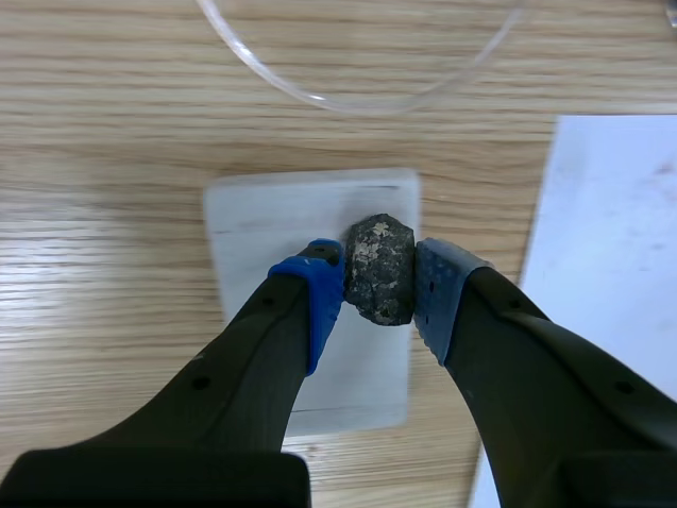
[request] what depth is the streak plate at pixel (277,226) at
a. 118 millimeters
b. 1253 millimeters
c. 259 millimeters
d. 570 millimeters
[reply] a
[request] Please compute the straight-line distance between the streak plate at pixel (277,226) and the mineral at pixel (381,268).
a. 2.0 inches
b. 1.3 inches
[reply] b
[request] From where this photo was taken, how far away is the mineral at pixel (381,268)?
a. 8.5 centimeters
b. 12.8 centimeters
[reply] b
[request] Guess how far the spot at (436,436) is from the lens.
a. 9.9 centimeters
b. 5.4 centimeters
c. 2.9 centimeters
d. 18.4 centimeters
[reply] d
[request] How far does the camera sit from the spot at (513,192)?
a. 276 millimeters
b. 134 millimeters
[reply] b
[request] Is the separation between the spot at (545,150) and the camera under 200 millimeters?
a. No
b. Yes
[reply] b
